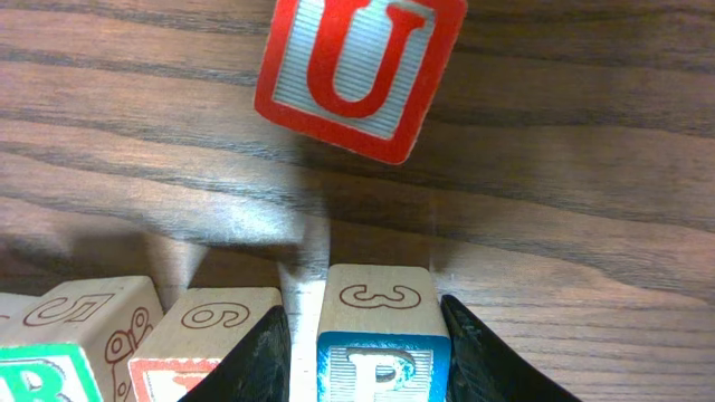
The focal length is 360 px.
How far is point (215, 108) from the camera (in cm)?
9.5
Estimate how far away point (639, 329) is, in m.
0.112
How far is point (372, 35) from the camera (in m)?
0.060
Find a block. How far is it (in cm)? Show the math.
Pixel: (383, 335)
Edges: (318, 333), (448, 333)
Span in the image = 448 − 318 = 130 px
Actual span ≈ 2.8 cm
Distance from the camera = focal length × actual span ÷ span in the image = 360 × 2.8 ÷ 130 = 7.8 cm
